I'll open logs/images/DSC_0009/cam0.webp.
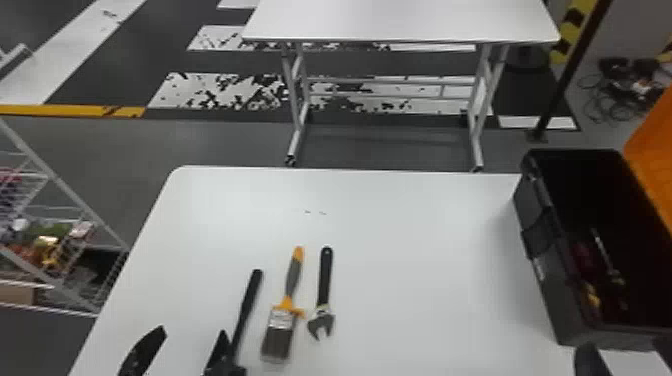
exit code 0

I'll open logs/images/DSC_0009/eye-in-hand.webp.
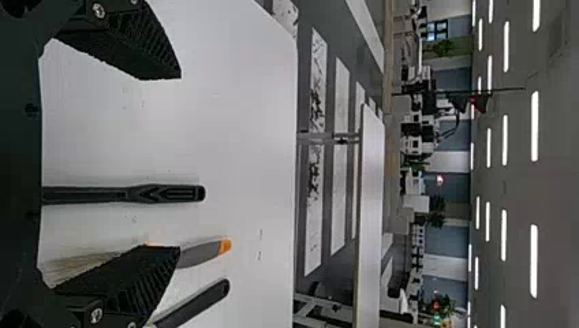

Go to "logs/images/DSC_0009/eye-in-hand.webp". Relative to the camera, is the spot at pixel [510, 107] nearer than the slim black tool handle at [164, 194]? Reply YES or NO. NO
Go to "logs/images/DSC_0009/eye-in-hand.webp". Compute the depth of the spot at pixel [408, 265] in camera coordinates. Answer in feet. approx. 37 ft
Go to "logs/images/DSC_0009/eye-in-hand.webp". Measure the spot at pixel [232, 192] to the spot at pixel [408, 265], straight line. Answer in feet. approx. 41 ft
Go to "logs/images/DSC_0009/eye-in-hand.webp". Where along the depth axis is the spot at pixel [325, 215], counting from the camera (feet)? approx. 10 ft
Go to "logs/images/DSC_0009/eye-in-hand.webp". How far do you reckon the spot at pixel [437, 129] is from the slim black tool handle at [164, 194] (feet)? approx. 34 ft
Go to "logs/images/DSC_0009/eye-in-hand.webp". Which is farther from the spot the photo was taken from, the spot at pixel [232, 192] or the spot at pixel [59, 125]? the spot at pixel [232, 192]
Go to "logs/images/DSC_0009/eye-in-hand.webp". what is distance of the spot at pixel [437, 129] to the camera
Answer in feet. approx. 31 ft
